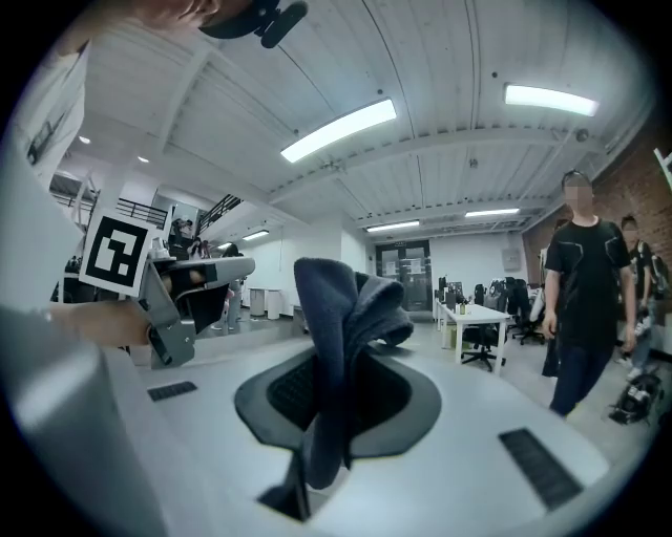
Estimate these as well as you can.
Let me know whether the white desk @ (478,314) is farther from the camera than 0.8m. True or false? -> True.
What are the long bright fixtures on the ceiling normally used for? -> They are normally used to light up the room.
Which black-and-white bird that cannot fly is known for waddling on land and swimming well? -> The penguin is a flightless black-and-white bird that waddles on land and swims well.
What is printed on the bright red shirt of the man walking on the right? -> The man's shirt isn't red; it is black with thin, light line markings.
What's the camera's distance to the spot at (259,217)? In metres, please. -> Roughly 3.77m.
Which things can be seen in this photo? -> In view are a dark cloth, a square black-and-white marker, people, desks, office chairs, a backpack on the floor and ceiling lights.
